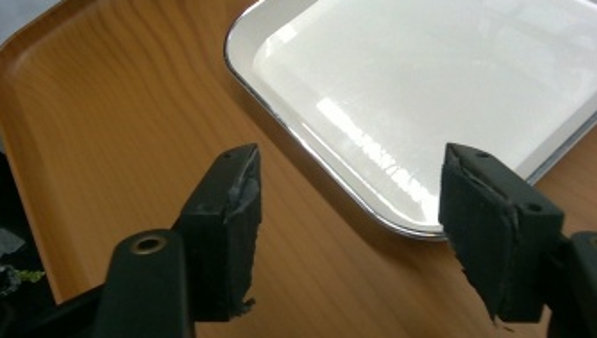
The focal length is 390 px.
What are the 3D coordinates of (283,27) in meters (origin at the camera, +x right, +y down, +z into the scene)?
(-0.008, -0.075, 0.203)

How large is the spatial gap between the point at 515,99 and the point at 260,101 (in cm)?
10.8

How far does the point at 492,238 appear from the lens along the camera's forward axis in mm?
74

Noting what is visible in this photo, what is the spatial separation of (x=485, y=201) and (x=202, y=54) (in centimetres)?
18.2

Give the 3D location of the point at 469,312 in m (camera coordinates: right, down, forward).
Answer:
(0.058, 0.048, 0.130)

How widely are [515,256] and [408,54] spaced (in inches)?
5.18

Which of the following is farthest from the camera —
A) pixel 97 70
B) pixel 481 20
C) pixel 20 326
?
pixel 97 70

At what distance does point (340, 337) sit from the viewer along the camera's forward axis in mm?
139

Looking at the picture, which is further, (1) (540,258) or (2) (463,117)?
(2) (463,117)

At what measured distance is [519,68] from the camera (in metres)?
0.161

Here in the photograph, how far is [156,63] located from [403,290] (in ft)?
0.590

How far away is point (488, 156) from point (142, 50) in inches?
8.30

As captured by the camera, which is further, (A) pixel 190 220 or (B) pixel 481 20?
(B) pixel 481 20

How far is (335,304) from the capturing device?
5.66 inches

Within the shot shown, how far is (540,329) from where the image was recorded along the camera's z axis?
12.2cm

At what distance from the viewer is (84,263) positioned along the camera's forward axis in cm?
18.0

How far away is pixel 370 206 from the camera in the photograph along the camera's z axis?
145mm

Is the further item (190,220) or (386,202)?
(386,202)

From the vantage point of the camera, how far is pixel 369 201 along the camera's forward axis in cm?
15.5

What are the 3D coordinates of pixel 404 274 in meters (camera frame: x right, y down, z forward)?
(0.039, 0.038, 0.141)

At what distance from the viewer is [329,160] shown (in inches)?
6.60

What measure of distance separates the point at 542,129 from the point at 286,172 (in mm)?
106

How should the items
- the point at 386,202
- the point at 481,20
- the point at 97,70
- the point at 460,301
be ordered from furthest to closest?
the point at 97,70 → the point at 481,20 → the point at 386,202 → the point at 460,301
